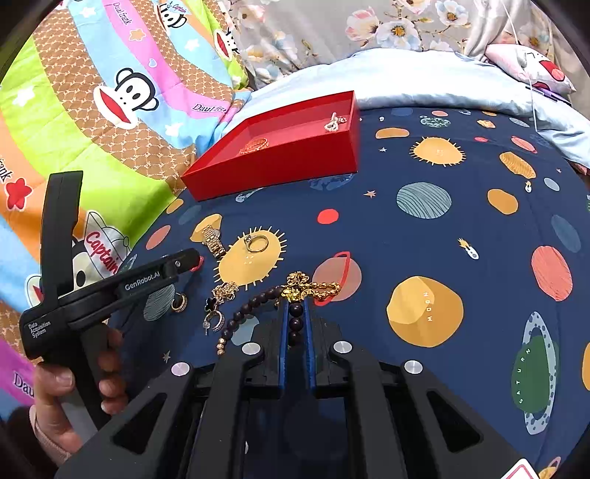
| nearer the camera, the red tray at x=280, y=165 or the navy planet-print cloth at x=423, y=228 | navy planet-print cloth |
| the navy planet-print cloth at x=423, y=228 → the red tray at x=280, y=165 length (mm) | 163 |
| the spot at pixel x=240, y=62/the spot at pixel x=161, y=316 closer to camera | spot at pixel x=161, y=316 |
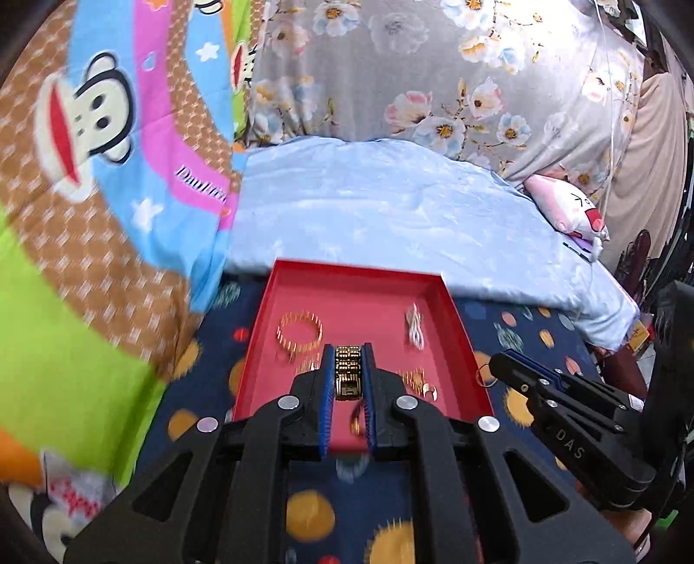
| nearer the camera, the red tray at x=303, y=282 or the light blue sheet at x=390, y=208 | red tray |
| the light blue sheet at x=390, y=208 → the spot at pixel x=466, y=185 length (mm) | 472 |
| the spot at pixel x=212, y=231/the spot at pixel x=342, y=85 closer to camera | spot at pixel x=212, y=231 |
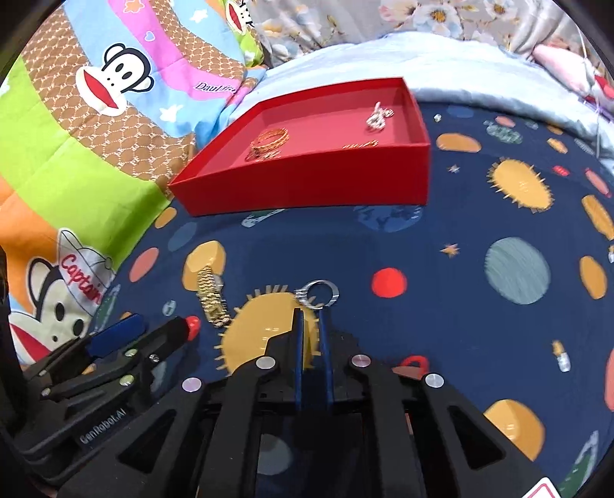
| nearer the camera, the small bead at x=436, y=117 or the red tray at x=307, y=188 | red tray |
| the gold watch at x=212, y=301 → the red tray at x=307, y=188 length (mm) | 106 |
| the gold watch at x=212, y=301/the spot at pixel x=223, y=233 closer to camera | gold watch at x=212, y=301 |
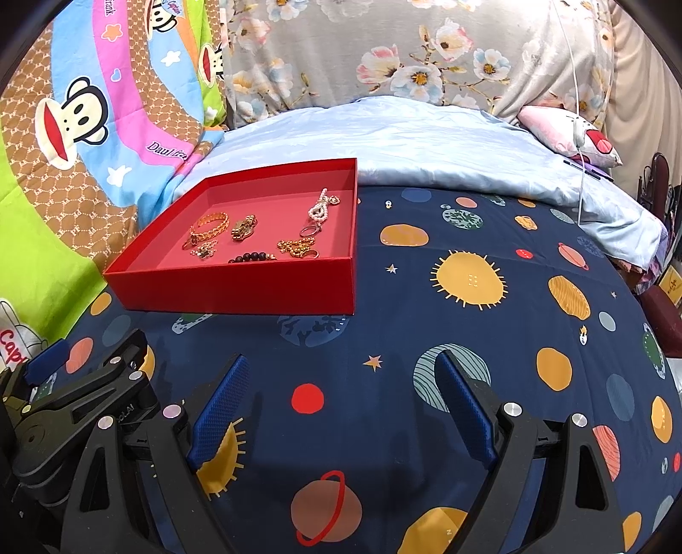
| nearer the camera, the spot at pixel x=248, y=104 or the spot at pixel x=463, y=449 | spot at pixel x=463, y=449 |
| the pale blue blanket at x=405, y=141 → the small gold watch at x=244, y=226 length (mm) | 383 |
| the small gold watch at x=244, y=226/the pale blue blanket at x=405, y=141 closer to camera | small gold watch |
